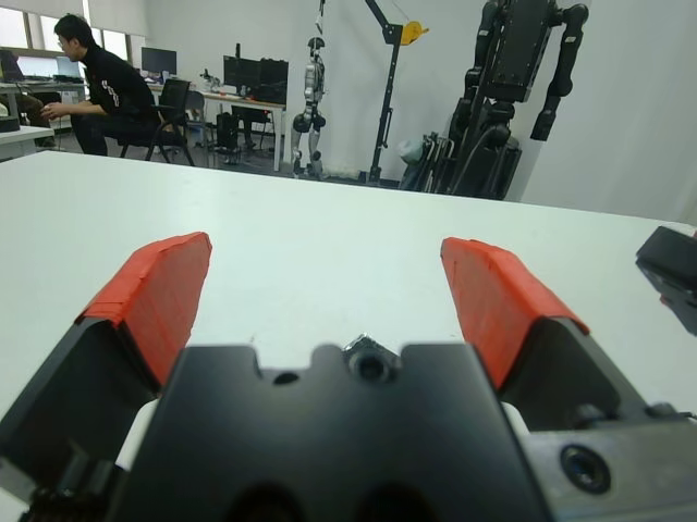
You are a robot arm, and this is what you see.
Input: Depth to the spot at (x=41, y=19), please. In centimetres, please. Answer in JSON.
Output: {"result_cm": 308.2}
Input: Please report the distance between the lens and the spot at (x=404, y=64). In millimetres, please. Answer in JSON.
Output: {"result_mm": 2803}
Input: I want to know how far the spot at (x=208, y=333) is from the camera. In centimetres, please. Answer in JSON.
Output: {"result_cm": 22.5}
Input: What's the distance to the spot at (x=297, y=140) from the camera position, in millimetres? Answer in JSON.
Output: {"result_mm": 2722}
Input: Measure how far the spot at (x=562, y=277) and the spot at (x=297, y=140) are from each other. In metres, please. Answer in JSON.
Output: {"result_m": 2.654}
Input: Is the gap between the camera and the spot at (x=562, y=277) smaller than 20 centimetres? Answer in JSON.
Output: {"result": false}
